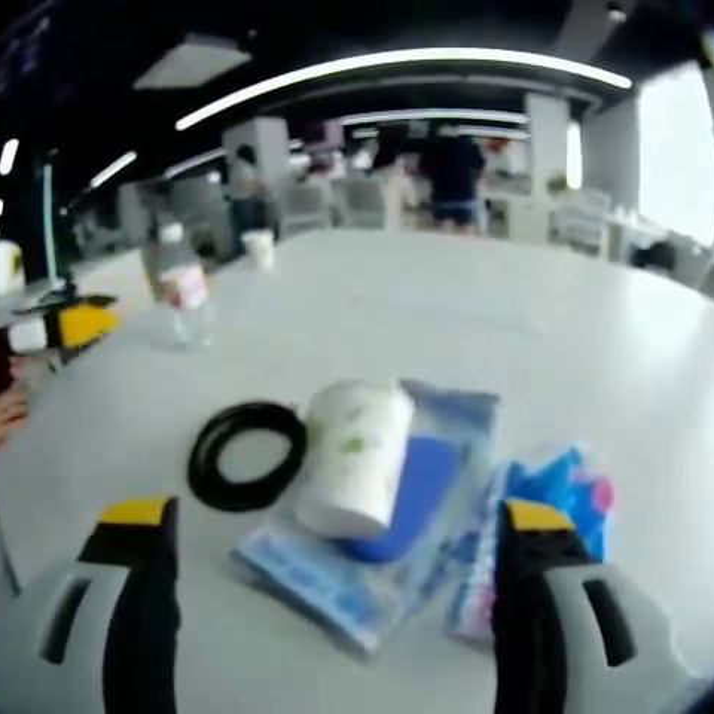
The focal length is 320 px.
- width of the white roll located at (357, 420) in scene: 0.05 metres
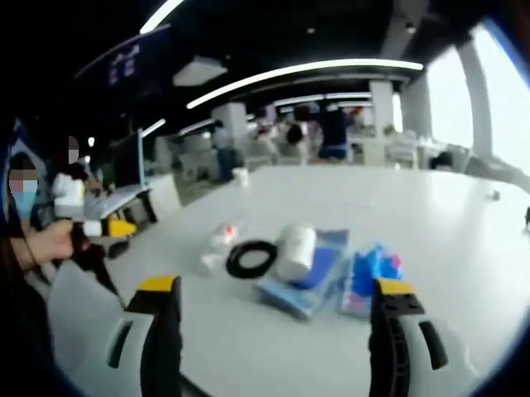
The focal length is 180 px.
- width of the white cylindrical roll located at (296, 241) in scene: 0.05 metres
